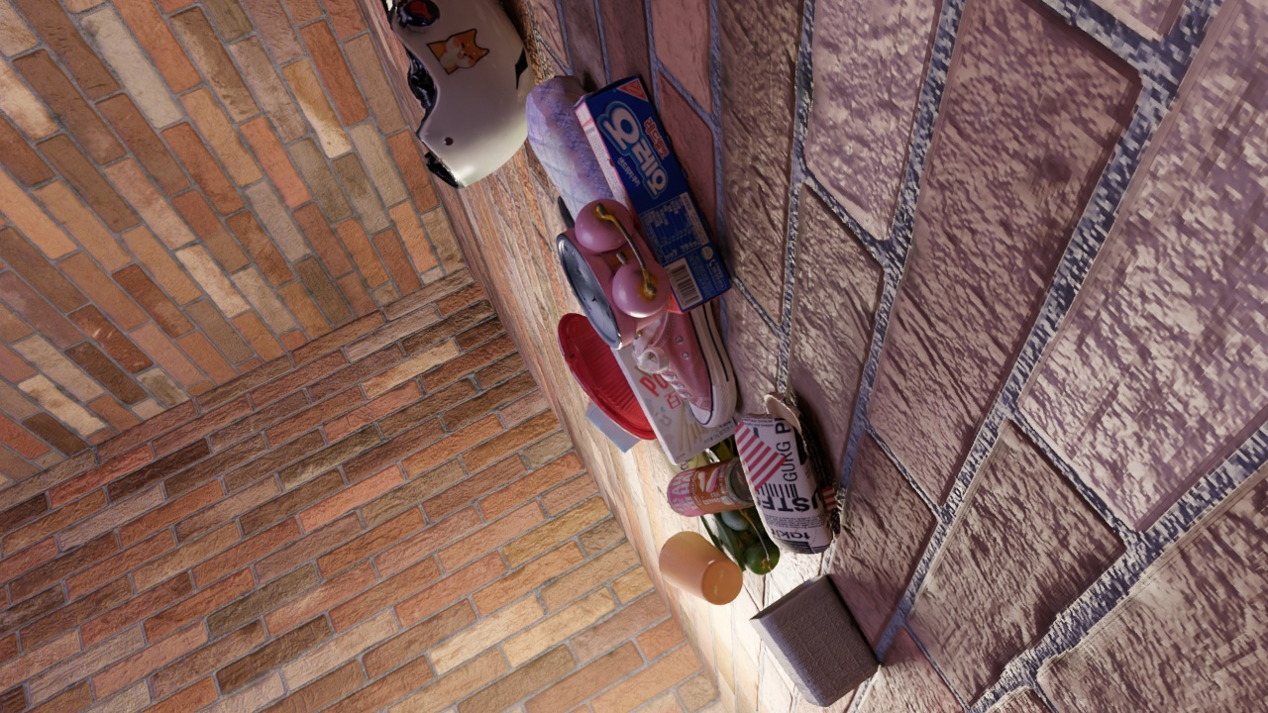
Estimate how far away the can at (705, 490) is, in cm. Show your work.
Endpoints: (668, 502), (746, 481)
True span ≈ 9.5 cm
Span in the image = √((746 - 668)² + (502 - 481)²) = 81 px
Focal length ≈ 910 px
Distance from the camera = focal length × true span / span in the image = 910 × 9.5 / 81 = 106.7 cm
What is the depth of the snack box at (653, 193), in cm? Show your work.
Endpoints: (605, 86), (708, 301)
True span ≈ 21.3 cm
Span in the image = √((708 - 605)² + (301 - 86)²) = 238 px
Distance from the camera = focal length × true span / span in the image = 910 × 21.3 / 238 = 81.4 cm
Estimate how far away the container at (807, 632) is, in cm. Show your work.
Endpoints: (786, 593), (852, 691)
True span ≈ 13.0 cm
Span in the image = √((852 - 786)² + (691 - 593)²) = 118 px
Distance from the camera = focal length × true span / span in the image = 910 × 13.0 / 118 = 100.3 cm
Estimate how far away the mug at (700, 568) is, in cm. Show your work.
Endpoints: (663, 544), (739, 593)
True span ≈ 11.6 cm
Span in the image = √((739 - 663)² + (593 - 544)²) = 90 px
Distance from the camera = focal length × true span / span in the image = 910 × 11.6 / 90 = 117.3 cm
